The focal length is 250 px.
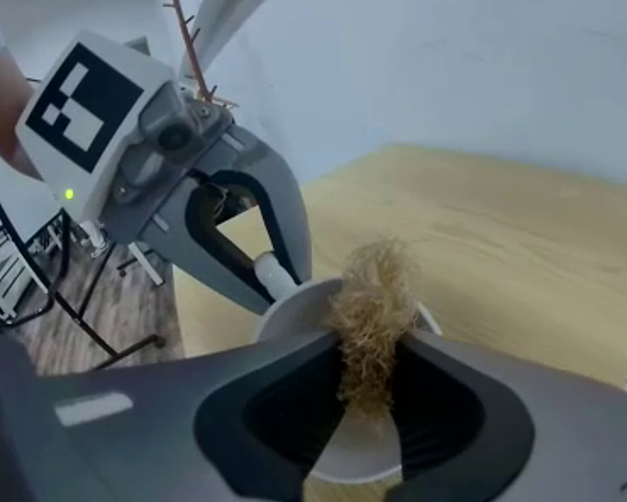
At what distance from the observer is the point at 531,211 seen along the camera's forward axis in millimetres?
266

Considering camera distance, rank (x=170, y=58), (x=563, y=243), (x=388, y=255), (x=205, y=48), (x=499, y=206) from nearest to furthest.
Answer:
1. (x=388, y=255)
2. (x=563, y=243)
3. (x=499, y=206)
4. (x=205, y=48)
5. (x=170, y=58)

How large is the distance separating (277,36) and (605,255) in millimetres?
1131

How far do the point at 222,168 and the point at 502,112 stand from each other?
0.497 metres

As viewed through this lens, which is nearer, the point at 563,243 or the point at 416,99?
the point at 563,243

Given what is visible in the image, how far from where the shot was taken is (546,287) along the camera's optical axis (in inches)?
7.40

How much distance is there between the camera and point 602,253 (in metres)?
0.174

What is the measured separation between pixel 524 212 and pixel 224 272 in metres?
0.360

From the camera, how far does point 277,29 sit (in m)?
0.753

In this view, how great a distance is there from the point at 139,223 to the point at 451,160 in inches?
20.62

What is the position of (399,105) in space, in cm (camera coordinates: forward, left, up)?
(54.8, -20.6, 36.3)

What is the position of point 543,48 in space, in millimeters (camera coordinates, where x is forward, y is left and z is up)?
(216, -350, 311)

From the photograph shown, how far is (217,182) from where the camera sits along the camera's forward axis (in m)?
0.147

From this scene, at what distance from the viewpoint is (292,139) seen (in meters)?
1.170

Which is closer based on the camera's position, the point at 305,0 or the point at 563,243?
the point at 563,243

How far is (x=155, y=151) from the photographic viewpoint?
120 millimetres

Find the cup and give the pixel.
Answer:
(355, 446)

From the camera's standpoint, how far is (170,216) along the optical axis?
140mm
